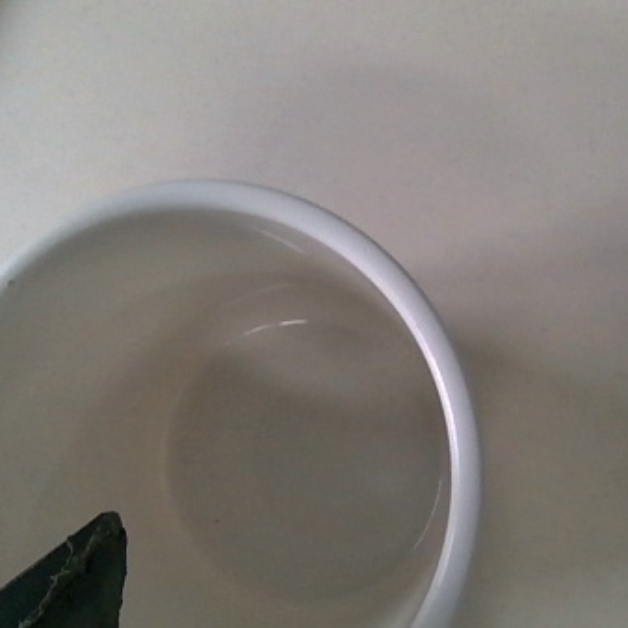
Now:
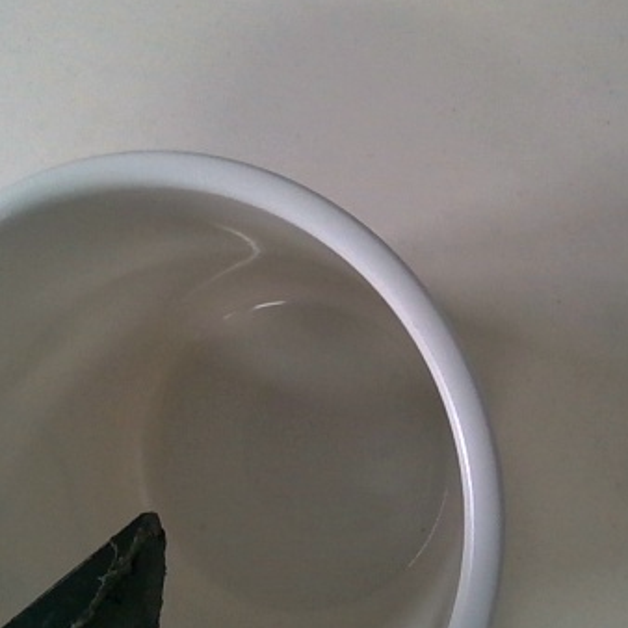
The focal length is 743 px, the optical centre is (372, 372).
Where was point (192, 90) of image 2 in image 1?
[226, 133]
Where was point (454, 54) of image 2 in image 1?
[458, 113]
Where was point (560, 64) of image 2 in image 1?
[550, 124]
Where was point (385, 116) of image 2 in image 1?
[396, 163]
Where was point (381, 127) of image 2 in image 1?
[392, 172]
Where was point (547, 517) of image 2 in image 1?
[527, 522]
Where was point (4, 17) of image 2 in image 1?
[63, 64]
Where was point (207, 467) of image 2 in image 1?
[222, 467]
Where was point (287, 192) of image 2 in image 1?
[318, 215]
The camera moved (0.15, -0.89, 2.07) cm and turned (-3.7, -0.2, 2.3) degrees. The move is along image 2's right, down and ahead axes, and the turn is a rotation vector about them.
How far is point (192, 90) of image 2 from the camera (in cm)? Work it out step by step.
In image 1: (226, 133)
Lens distortion: small
Without the rotation = (226, 133) rotated by (3.7, 0.2, -2.3) degrees = (215, 85)
Disparity in x = 215 - 192 = 23 px
Pixels from centre = 215 - 372 = -157 px
Depth = (focal length * move right - pixels from centre * move ahead) / disparity = (743 * 0.15 - (-157) * 2.07) / 23 = (111.45 - (-324.99)) / 23 = 436.44 / 23 = 19.0 cm
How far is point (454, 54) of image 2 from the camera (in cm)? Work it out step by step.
In image 1: (458, 113)
Lens distortion: small
Without the rotation = (458, 113) rotated by (3.7, 0.2, -2.3) degrees = (451, 54)
Disparity in x = 451 - 454 = -3 px, too small to triangulate
Depth ≈ 17.9 cm
